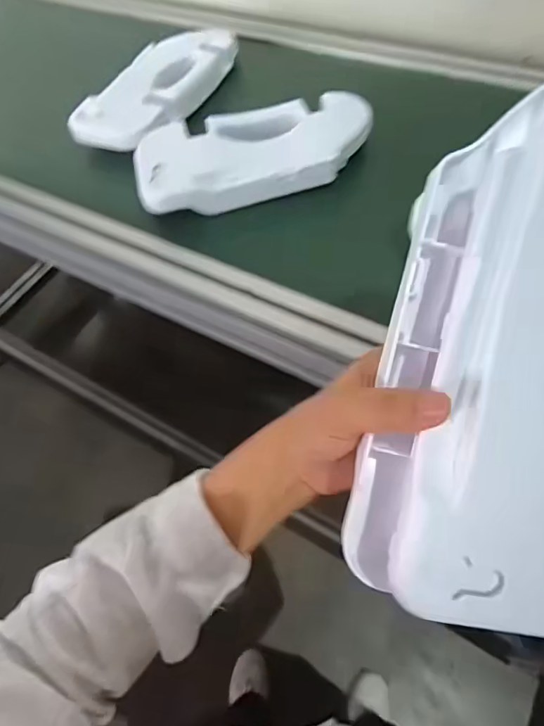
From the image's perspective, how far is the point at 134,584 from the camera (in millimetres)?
275

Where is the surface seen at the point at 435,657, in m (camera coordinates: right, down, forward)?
(0.433, 0.780, 1.278)

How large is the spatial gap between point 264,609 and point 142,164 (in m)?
1.167

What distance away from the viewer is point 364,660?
128.2 cm

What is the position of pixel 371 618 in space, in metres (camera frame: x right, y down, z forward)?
(0.271, 0.693, 1.313)

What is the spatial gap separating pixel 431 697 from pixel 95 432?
125.4 centimetres

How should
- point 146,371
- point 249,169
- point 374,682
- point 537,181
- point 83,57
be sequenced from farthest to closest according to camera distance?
point 146,371 → point 83,57 → point 374,682 → point 249,169 → point 537,181

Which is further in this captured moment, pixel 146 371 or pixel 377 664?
pixel 146 371

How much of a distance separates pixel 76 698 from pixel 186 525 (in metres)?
0.109

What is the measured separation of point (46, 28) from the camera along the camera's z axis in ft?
4.624

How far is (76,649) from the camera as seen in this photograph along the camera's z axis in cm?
27.1

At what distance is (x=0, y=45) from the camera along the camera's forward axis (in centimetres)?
138.0

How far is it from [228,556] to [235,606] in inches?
42.42

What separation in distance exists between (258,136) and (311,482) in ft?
1.376

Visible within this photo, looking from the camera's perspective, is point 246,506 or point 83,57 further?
point 83,57

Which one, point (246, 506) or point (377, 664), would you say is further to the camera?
point (377, 664)

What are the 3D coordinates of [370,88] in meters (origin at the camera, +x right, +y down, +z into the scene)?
(0.132, -0.368, 0.647)

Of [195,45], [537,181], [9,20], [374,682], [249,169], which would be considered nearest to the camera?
[537,181]

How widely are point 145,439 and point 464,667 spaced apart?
3.820 ft

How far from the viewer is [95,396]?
160.4 centimetres

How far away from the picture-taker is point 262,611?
4.218 ft

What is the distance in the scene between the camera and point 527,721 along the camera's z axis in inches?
47.42

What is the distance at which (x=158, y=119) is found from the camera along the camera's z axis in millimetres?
580
